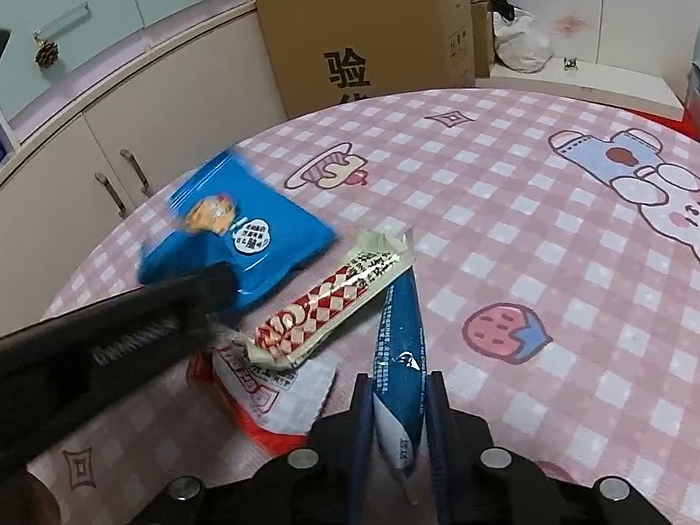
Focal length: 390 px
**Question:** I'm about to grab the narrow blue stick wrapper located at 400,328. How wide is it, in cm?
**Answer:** 1.7 cm.

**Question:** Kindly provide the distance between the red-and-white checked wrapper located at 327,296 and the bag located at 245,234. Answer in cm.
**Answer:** 5.9 cm.

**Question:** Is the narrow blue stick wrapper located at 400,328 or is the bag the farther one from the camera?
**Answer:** The bag.

